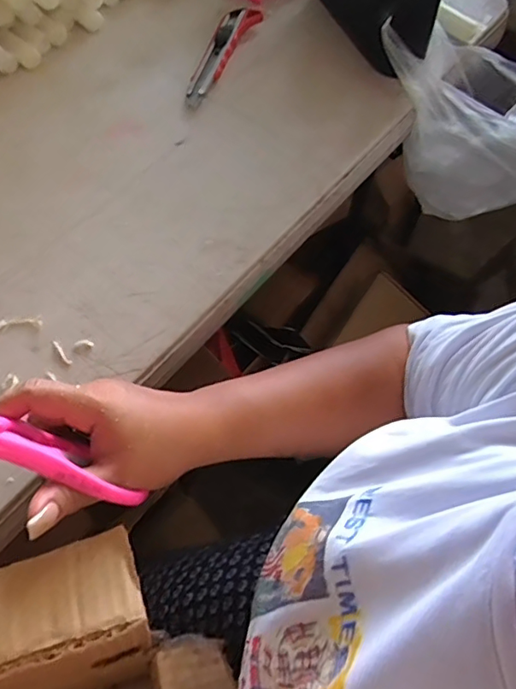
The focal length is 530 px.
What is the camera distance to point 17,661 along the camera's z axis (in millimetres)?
274

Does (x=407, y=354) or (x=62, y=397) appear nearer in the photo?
(x=62, y=397)

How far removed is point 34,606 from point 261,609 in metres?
0.122

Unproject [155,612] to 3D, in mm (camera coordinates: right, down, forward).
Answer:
(-97, 253, 517)

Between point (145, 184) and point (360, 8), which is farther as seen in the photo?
point (360, 8)

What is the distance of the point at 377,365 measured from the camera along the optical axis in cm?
38.4

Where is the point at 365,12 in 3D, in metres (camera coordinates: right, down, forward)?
(0.115, -0.357, 0.554)

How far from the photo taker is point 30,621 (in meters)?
0.286

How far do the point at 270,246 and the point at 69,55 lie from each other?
34.6cm

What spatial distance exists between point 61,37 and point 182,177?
9.84 inches

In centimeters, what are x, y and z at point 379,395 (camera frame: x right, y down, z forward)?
(8.5, 3.5, 37.6)

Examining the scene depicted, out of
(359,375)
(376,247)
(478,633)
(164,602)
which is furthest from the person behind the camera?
(376,247)

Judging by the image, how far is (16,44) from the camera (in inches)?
21.52

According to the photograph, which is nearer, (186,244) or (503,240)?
(186,244)

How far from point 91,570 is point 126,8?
24.44 inches

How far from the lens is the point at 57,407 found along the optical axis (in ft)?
1.016

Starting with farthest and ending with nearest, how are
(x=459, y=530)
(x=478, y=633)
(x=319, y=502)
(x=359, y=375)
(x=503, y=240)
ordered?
1. (x=503, y=240)
2. (x=359, y=375)
3. (x=319, y=502)
4. (x=459, y=530)
5. (x=478, y=633)

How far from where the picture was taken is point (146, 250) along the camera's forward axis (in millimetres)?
465

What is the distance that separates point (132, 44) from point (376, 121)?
300 mm

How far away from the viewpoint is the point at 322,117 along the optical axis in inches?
21.65

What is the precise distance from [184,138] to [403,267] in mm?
662

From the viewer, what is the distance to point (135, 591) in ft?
0.985

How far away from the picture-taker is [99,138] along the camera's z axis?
1.739 feet
